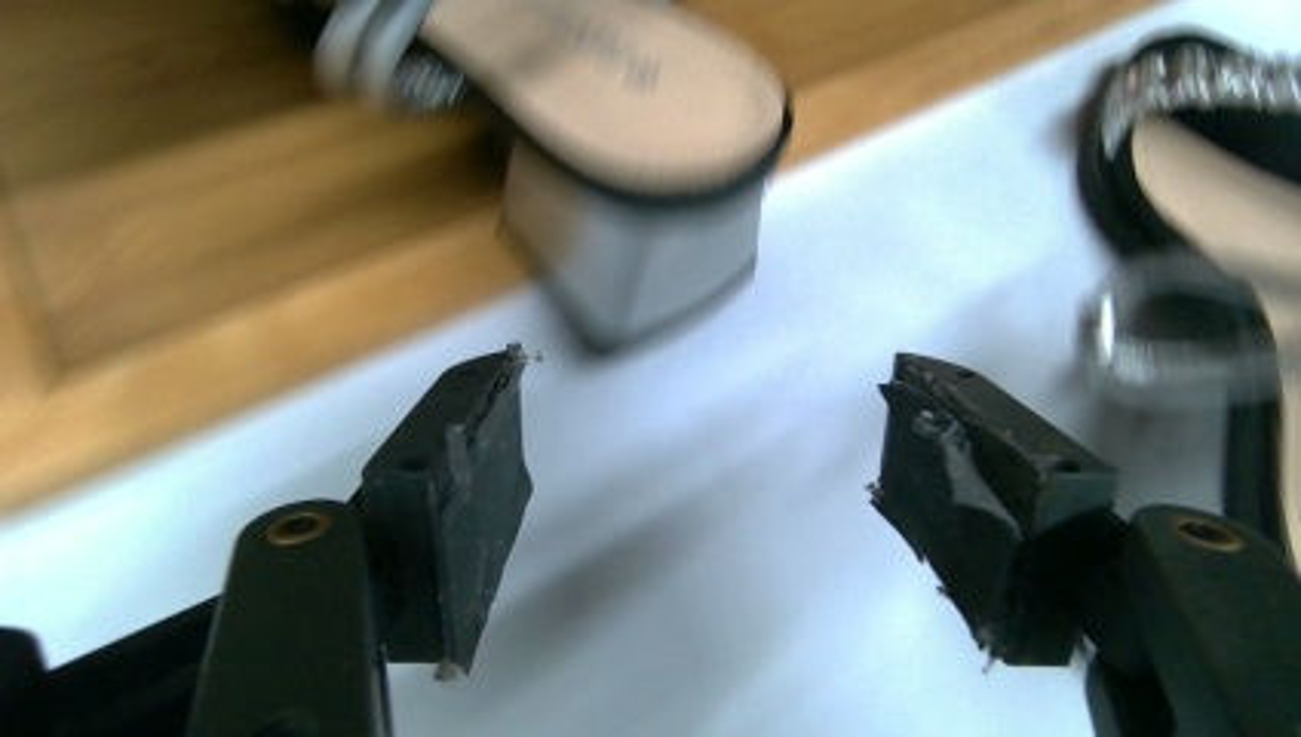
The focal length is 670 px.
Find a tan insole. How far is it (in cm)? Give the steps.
Location: (633, 90)
Edges: (492, 98), (783, 98)
Size in the image = 783 - 492 = 291 px
True size: about 5.8 cm
Distance = focal length * true size / size in the image = 670 * 5.8 / 291 = 13.4 cm
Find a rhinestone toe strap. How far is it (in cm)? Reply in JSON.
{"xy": [1189, 75], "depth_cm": 21.2}
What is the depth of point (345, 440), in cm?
15.4
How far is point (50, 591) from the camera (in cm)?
13.2
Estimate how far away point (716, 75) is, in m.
0.136
